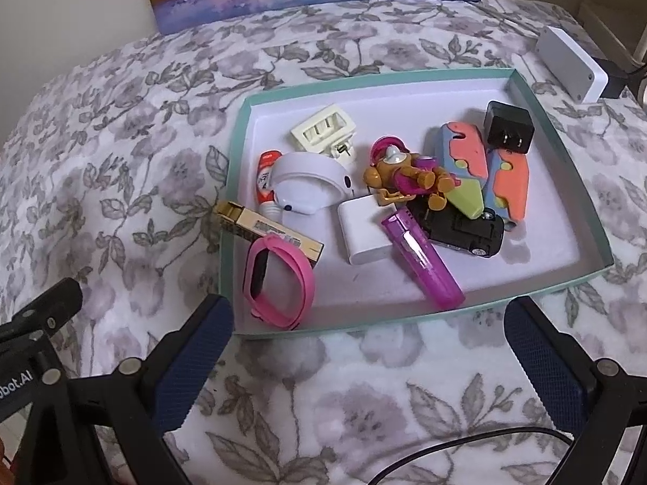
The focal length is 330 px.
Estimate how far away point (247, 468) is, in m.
0.165
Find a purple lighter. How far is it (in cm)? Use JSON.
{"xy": [421, 257], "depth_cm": 21.3}
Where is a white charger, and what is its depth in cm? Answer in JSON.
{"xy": [363, 233], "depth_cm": 22.6}
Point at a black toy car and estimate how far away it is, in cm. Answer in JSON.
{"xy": [464, 233], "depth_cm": 22.5}
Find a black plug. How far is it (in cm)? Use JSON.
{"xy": [509, 127], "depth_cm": 25.0}
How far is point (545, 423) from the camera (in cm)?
17.0
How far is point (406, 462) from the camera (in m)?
0.166
